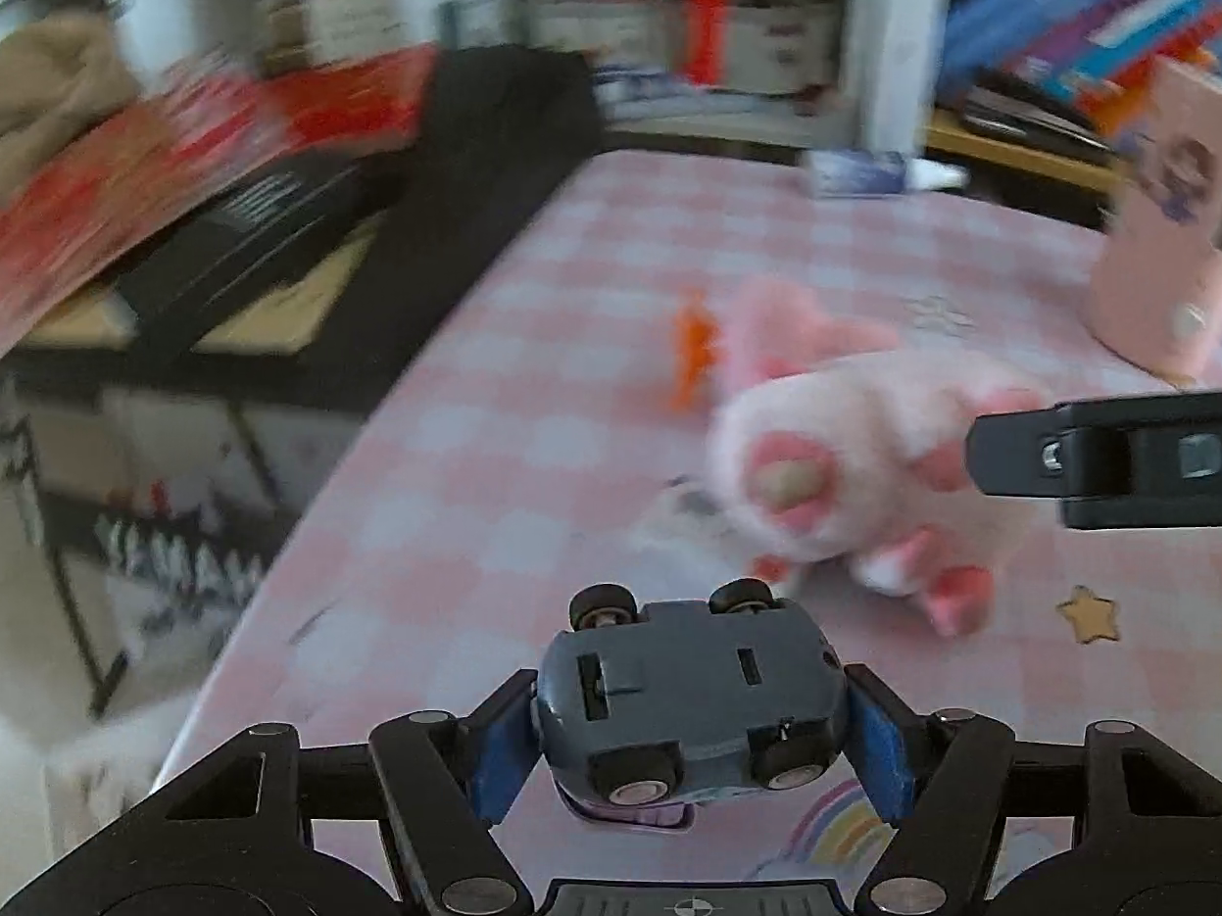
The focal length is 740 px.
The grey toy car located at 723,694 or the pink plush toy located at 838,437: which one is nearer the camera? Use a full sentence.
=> For the grey toy car located at 723,694 versus the pink plush toy located at 838,437, closer to the camera is the grey toy car.
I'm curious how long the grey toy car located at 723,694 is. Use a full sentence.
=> Measured along its longest side, the grey toy car located at 723,694 is about 5.3 centimeters.
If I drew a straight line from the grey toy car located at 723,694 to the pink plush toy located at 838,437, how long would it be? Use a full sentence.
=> The Euclidean distance from the grey toy car located at 723,694 to the pink plush toy located at 838,437 measures 10.3 centimeters.
